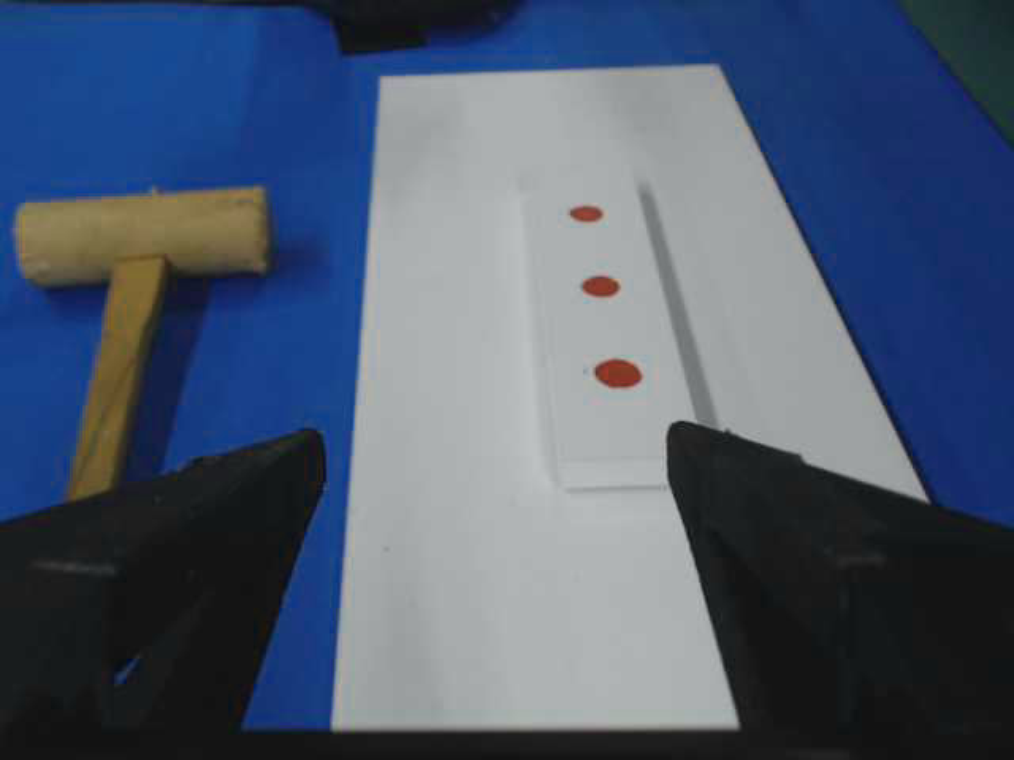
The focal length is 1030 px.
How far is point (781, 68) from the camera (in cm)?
69.8
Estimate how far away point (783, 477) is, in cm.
11.7
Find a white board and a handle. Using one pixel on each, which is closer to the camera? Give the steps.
White board: pixel (512, 600), depth: about 36.4 cm
Handle: pixel (132, 300), depth: about 48.0 cm
Comparison: 36.4 < 48.0
Answer: white board
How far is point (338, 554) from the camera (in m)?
0.387
